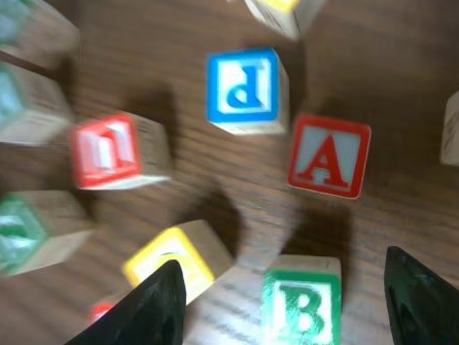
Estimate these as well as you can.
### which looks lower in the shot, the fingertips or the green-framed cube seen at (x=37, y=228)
In the shot, the fingertips appear lower than the green-framed cube seen at (x=37, y=228).

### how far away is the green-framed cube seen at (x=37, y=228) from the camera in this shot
From where the picture was taken, the green-framed cube seen at (x=37, y=228) is about 0.154 meters away.

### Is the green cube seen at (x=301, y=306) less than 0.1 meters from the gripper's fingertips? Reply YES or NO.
YES

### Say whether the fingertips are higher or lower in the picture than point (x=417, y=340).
In the picture, the fingertips appear higher than point (x=417, y=340).

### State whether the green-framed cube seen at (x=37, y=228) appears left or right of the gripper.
The green-framed cube seen at (x=37, y=228) is positioned to the gripper's left.

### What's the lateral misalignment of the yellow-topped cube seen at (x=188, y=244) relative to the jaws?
In the left-right direction, the yellow-topped cube seen at (x=188, y=244) is displaced from the claw by 0.035 meters to the left.

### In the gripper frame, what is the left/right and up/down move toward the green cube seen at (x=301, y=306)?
The in-plane displacement from the gripper axis to the green cube seen at (x=301, y=306) amounts to 0.011 meters to the right and 0.033 meters down.

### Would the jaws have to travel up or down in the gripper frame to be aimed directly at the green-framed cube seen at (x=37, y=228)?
In the gripper's frame, the vertical direction toward the green-framed cube seen at (x=37, y=228) is down.

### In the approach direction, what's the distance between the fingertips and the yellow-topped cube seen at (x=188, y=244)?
The yellow-topped cube seen at (x=188, y=244) lies ahead of the gripper tips, along the gripper axis, by 0.040 meters.

